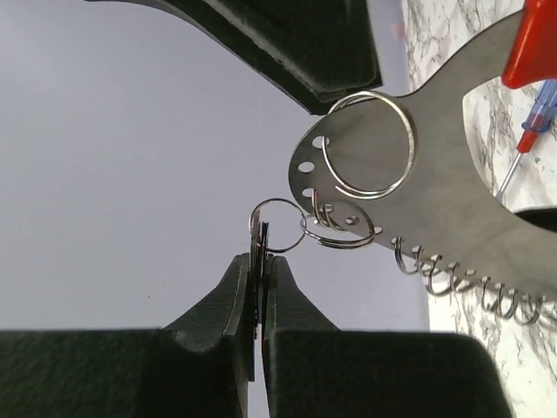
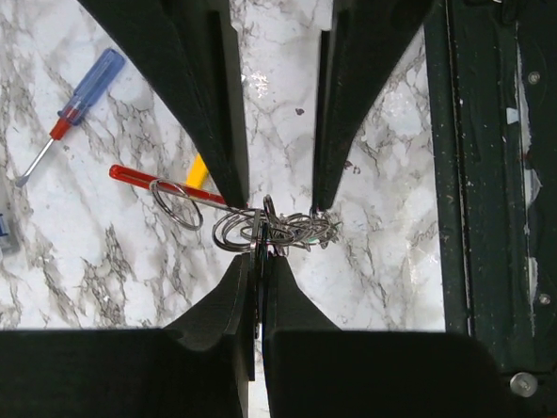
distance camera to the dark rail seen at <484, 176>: 40.3 cm.
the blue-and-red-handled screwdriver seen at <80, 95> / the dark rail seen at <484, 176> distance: 45.6 cm.
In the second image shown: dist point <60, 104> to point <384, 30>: 45.8 cm.
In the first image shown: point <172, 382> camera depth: 4.2 cm.
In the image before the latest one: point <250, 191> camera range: 67.1 cm.
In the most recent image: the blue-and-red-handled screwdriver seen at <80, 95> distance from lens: 41.1 cm.
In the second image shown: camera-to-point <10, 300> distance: 45.9 cm.
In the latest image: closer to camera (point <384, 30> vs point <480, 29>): Point <384, 30>.
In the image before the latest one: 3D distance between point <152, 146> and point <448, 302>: 57.6 cm.
